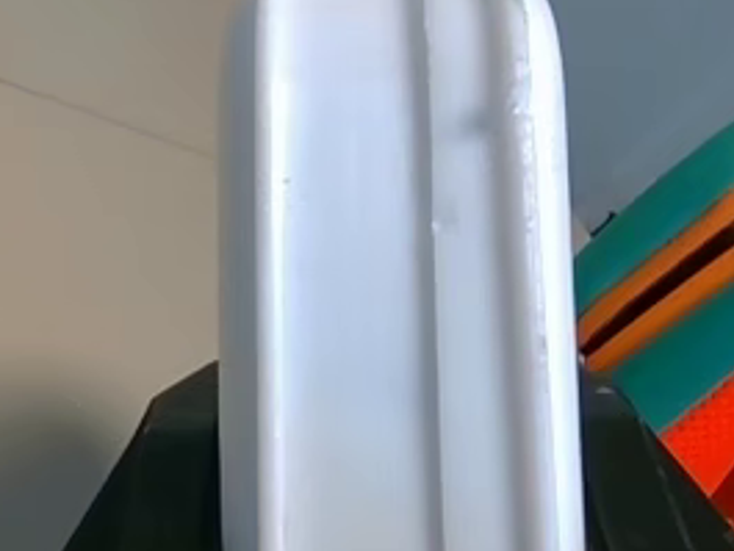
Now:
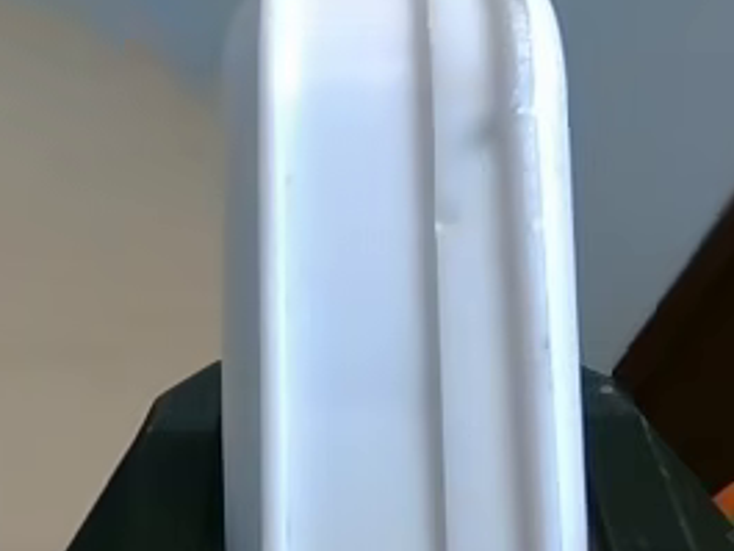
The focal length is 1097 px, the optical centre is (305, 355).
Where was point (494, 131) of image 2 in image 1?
moved
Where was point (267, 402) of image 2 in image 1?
moved
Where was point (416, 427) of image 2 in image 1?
moved
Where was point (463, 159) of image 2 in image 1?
moved
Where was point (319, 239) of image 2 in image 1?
moved
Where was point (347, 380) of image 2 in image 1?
moved
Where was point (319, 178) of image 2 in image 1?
moved
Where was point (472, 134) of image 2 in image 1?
moved
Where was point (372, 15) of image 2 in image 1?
moved
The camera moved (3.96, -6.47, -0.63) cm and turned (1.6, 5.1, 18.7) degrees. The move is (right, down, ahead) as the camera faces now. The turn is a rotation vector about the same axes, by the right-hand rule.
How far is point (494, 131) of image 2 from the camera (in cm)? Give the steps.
In image 1: it moved, so can't triangulate
Depth by eye ≈ 9.1 cm
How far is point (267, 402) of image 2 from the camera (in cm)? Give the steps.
In image 1: it moved, so can't triangulate
Depth by eye ≈ 8.7 cm
